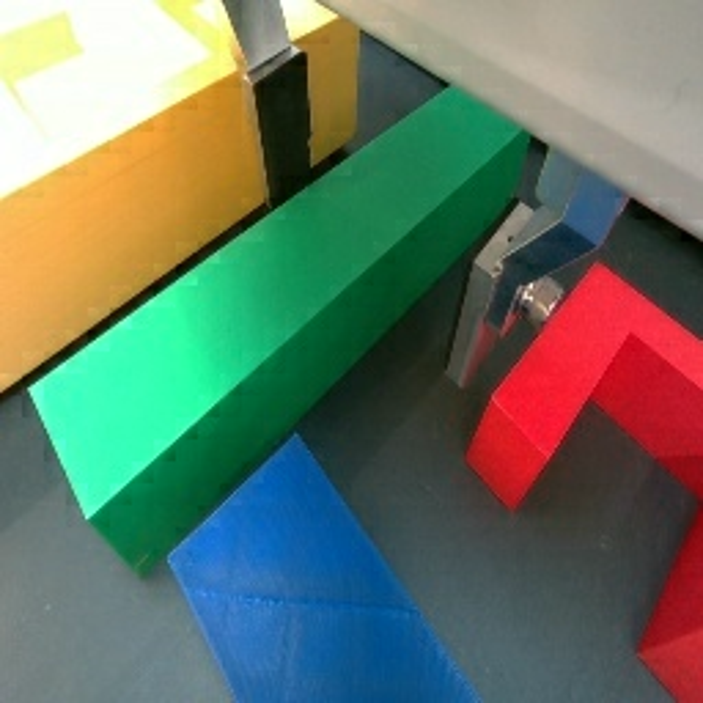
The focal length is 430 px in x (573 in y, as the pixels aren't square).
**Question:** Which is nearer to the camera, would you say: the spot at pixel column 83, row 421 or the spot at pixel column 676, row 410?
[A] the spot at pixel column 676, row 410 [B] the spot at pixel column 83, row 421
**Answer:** [B] the spot at pixel column 83, row 421

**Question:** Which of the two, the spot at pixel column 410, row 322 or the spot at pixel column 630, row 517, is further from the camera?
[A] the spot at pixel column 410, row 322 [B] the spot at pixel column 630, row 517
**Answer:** [A] the spot at pixel column 410, row 322

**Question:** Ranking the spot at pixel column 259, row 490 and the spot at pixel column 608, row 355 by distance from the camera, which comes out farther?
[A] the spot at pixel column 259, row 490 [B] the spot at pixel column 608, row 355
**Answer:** [B] the spot at pixel column 608, row 355

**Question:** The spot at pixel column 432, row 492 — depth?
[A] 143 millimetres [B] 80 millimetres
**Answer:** [A] 143 millimetres

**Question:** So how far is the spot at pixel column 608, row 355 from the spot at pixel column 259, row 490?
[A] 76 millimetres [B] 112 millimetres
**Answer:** [B] 112 millimetres

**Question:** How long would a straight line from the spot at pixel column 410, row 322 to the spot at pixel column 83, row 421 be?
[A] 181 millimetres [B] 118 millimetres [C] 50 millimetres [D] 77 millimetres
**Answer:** [B] 118 millimetres

